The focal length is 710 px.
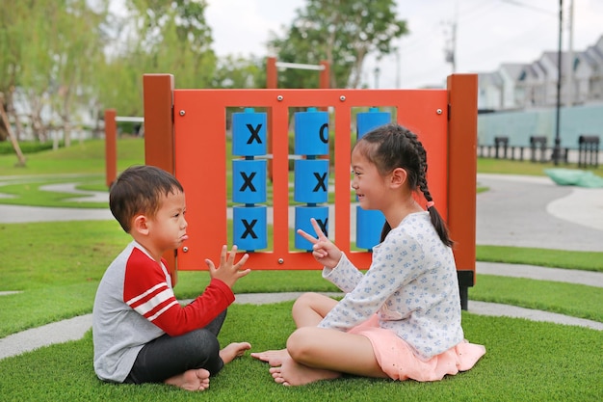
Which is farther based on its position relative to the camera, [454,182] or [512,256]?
[512,256]

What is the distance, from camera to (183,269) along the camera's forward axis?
175 inches

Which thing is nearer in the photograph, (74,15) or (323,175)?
(323,175)

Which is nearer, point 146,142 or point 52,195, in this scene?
point 146,142

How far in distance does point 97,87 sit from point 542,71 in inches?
1912

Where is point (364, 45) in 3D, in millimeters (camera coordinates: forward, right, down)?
(44125, 3929, -9658)

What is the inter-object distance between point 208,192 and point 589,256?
13.1ft

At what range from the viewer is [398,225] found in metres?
3.10

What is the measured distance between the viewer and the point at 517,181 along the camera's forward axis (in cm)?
1742

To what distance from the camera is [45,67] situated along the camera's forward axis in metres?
28.8

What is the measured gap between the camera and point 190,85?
35562 mm

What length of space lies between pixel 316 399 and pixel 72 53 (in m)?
28.9

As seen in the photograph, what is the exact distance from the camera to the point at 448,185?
4363 millimetres

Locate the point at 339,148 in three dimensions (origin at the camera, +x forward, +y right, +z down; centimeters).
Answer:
(446, 24, -33)

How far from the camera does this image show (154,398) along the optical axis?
110 inches

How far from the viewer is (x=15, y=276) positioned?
5.80 meters

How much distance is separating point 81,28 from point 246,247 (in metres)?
27.3

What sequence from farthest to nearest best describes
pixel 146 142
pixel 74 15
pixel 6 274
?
1. pixel 74 15
2. pixel 6 274
3. pixel 146 142

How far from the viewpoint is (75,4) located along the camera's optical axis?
98.0ft

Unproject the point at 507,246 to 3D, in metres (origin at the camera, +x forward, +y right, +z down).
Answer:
(7.45, 2.16, 0.48)

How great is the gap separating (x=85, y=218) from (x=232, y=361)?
7233mm

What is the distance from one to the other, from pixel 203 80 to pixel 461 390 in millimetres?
38303

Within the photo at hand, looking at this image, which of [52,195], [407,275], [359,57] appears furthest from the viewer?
[359,57]
